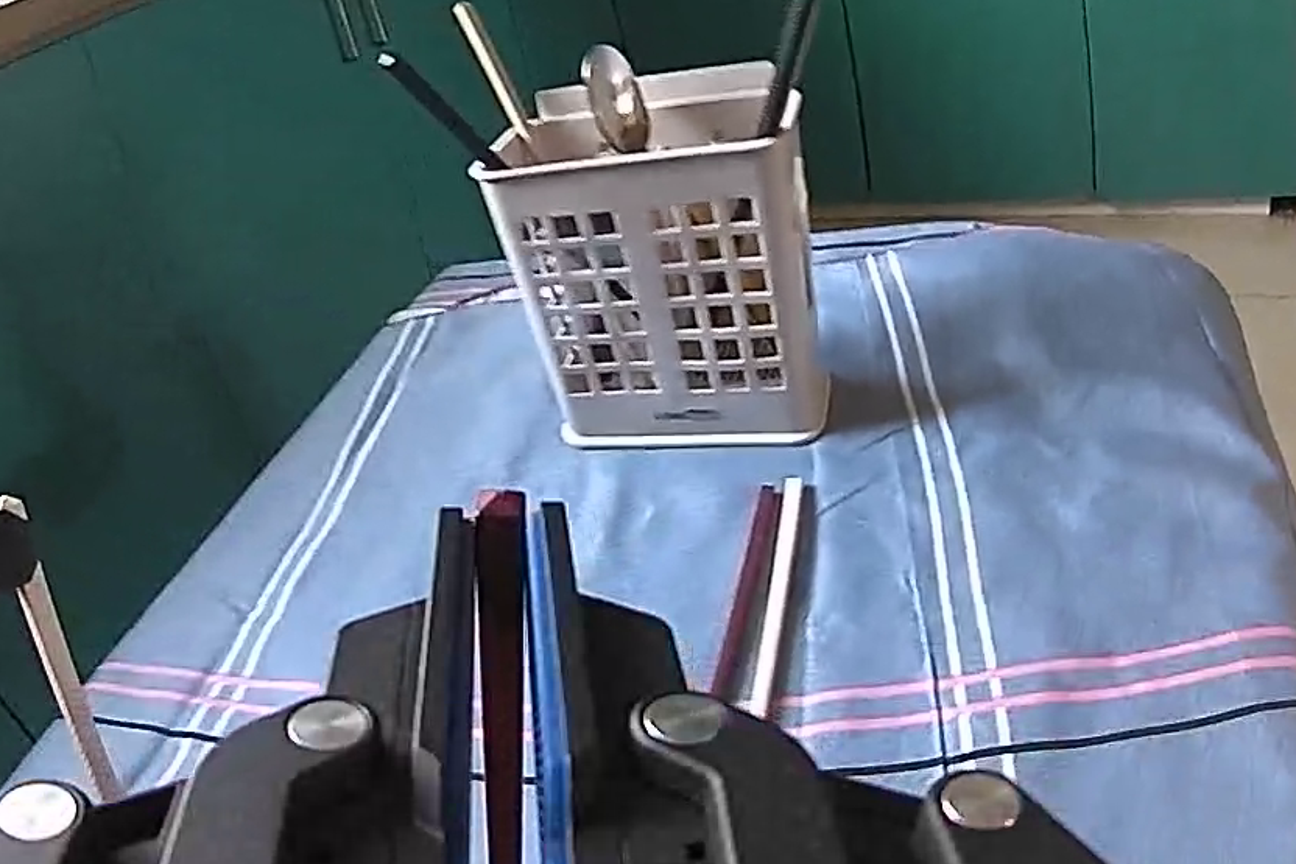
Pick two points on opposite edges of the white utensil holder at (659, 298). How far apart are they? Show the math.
True span: about 13.7 cm
Edge pixels: (517, 278), (809, 249)
Apparent span = sqrt((809 - 517)^2 + (278 - 249)^2) = 293 px
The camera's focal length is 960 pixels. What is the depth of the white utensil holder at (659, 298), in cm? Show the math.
Distance from the camera = focal length * true span / apparent span = 960 * 13.7 / 293 = 44.9 cm
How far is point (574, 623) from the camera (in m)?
0.098
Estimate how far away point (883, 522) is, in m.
0.384
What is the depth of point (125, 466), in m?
0.815
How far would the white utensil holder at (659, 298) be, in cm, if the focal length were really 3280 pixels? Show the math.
Distance from the camera = focal length * true span / apparent span = 3280 * 13.7 / 293 = 153.4 cm
